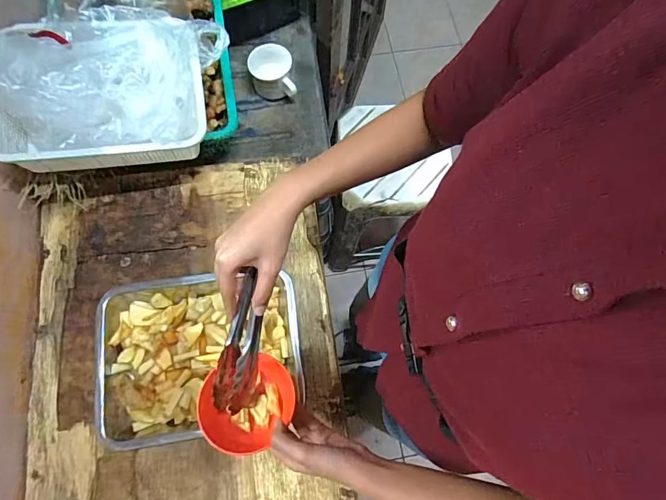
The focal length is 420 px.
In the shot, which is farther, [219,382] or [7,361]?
[7,361]

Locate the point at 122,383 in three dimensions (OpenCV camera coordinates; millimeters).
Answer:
(-294, 186, 587)

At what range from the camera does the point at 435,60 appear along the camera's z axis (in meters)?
1.667

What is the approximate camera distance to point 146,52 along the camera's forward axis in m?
0.613

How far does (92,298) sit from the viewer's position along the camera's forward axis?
647mm

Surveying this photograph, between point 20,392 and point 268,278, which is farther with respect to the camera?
point 20,392

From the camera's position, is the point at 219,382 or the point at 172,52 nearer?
the point at 219,382

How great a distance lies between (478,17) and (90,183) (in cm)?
182.2

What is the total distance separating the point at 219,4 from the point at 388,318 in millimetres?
697

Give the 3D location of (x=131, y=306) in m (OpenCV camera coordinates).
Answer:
(-0.296, 0.082, 0.616)

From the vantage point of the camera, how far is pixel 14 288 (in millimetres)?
603

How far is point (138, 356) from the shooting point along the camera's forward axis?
59.6 centimetres

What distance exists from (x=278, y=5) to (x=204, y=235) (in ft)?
1.762

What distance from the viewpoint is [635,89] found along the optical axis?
186mm

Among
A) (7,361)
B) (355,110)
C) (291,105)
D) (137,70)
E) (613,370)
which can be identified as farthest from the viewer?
(355,110)

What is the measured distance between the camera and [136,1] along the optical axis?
0.674 m

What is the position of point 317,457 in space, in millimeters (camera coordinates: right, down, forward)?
(-16, 216, 436)

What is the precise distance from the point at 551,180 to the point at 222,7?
81.2cm

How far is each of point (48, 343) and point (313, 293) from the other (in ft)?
1.301

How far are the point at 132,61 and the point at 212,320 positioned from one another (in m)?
0.398

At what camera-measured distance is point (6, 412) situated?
0.558 metres

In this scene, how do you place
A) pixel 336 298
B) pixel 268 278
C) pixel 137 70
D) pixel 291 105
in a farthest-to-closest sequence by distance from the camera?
pixel 336 298, pixel 291 105, pixel 137 70, pixel 268 278

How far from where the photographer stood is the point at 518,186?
235 mm
